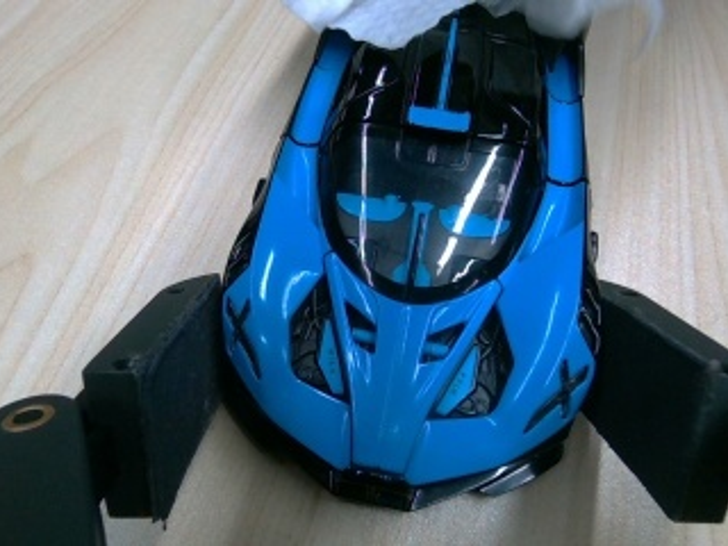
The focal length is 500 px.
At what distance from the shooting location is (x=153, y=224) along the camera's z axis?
0.12 m

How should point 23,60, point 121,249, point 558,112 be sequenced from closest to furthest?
point 558,112
point 121,249
point 23,60

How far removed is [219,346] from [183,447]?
0.02 metres

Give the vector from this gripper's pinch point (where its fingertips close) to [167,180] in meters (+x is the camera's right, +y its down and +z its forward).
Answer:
(-0.058, -0.032, 0.013)

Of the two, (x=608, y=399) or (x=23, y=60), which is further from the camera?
(x=23, y=60)

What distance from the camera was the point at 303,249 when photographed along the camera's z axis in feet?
0.27

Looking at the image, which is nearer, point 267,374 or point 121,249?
point 267,374

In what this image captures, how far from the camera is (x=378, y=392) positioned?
0.08 m

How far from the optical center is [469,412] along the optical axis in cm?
7.5

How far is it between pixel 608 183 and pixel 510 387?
7.9cm

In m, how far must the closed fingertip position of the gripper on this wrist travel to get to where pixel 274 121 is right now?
0.06

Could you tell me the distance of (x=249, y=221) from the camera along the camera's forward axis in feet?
0.29

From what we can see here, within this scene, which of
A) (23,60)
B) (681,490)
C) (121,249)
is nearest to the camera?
(681,490)

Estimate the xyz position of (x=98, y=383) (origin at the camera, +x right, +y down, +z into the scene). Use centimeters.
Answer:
(-3.3, 1.4, 5.9)

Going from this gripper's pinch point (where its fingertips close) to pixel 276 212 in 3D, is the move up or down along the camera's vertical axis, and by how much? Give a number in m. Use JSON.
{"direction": "up", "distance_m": 0.018}

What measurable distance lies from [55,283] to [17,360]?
19mm

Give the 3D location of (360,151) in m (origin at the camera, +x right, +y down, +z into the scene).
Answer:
(-0.001, -0.022, 0.088)

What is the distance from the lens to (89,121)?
136 millimetres

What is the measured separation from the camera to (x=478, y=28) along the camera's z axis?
0.320 ft

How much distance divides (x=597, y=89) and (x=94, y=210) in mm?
142

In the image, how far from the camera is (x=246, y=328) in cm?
7.9

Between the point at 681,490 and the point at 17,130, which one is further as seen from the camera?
the point at 17,130

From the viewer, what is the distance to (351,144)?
0.291ft

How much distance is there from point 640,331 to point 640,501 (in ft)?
0.14

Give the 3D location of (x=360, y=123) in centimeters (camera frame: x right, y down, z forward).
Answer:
(-0.1, -2.7, 9.0)

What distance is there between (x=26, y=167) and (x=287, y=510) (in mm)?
111

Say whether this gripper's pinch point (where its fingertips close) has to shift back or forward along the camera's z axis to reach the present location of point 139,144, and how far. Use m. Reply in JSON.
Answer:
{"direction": "forward", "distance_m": 0.018}
